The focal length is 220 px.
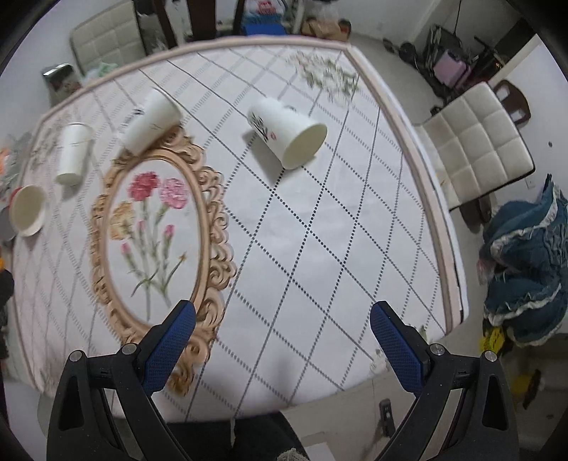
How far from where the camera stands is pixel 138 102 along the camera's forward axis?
0.878 ft

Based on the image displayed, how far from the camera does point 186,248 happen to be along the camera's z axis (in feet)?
0.78

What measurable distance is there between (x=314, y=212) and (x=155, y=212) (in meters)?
0.20

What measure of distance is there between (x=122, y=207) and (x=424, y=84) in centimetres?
278.7

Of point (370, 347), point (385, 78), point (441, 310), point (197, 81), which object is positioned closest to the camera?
point (370, 347)

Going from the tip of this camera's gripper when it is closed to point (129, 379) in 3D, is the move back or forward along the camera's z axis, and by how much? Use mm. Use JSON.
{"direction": "back", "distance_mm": 81}

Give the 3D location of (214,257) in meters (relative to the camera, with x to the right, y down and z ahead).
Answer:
(-0.078, 0.019, 0.241)

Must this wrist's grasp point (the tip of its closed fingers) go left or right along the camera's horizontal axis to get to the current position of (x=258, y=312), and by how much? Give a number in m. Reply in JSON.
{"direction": "left", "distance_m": 0.028}

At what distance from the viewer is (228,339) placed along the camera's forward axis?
22.5 centimetres

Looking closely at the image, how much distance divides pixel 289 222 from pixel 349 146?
0.516 ft

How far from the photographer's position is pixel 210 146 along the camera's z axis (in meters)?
0.27

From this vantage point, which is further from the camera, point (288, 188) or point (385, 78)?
point (385, 78)

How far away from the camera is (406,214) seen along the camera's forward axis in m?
0.29

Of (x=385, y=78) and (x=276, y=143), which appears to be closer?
(x=276, y=143)

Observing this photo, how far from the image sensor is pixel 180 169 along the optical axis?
10.10 inches

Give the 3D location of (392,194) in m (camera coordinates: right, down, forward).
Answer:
(0.163, -0.070, 0.292)

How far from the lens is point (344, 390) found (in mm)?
229

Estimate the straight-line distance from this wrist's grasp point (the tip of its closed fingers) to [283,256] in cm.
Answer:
12.5

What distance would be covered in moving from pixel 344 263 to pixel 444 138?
0.84m

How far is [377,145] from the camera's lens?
308 millimetres

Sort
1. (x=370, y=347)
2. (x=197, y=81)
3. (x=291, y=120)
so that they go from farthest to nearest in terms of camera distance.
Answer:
(x=197, y=81) → (x=370, y=347) → (x=291, y=120)

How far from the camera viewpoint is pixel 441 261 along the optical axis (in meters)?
0.28

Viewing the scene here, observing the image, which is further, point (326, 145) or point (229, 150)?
point (326, 145)

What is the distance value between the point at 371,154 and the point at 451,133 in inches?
27.47

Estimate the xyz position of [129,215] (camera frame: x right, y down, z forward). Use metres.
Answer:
(-0.202, -0.033, 0.234)

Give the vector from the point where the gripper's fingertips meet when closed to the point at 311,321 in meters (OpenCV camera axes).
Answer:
(0.033, 0.058, 0.113)

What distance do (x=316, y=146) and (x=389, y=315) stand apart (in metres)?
0.23
